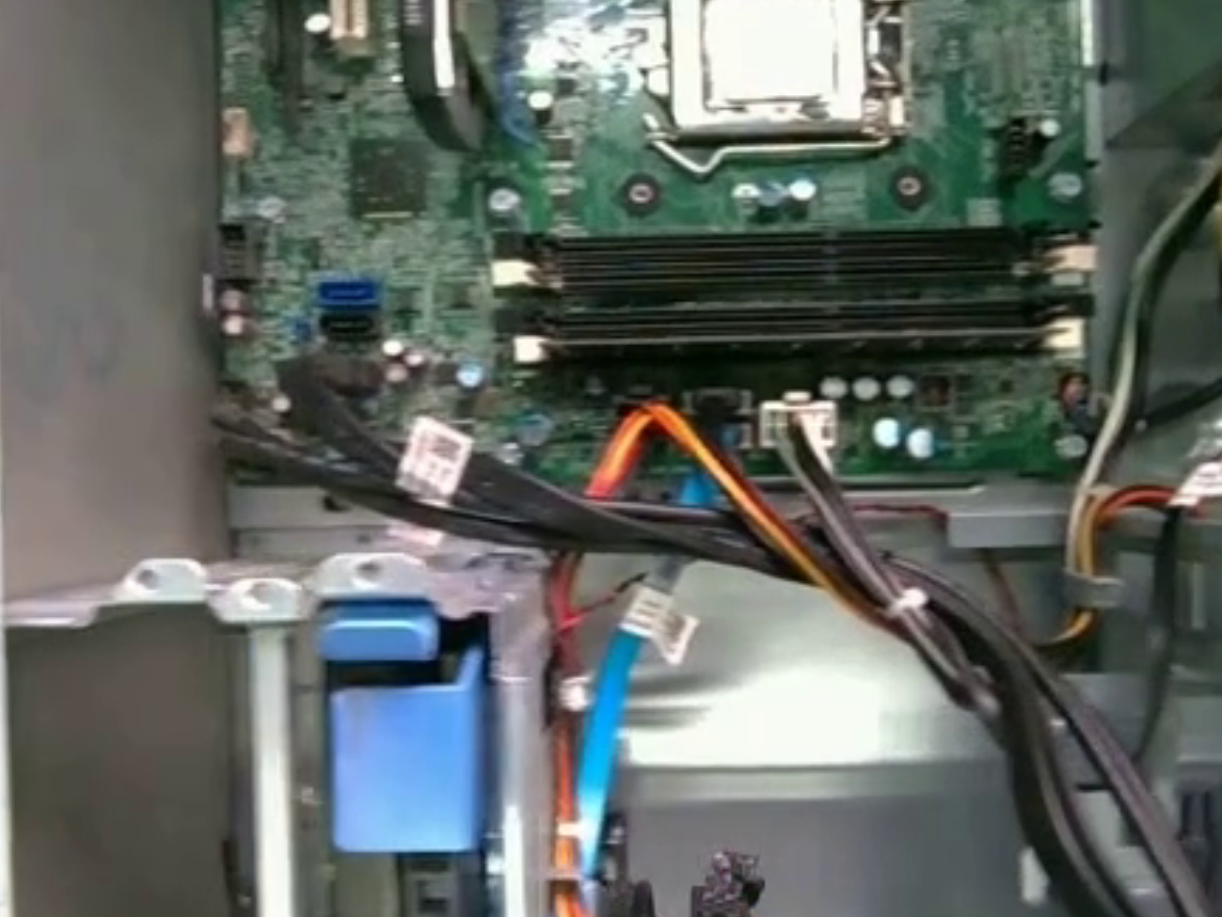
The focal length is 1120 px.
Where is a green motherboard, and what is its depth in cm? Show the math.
Pixel: (627, 100)
Opposite edges: (224, 142), (1085, 142)
Span in pixels = 1085 - 224 = 861 px
Actual span ≈ 24.2 cm
Distance from the camera = focal length · actual span / span in pixels = 1120 · 24.2 / 861 = 31.5 cm
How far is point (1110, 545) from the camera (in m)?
0.290
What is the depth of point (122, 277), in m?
0.264
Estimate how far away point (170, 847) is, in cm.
28.3
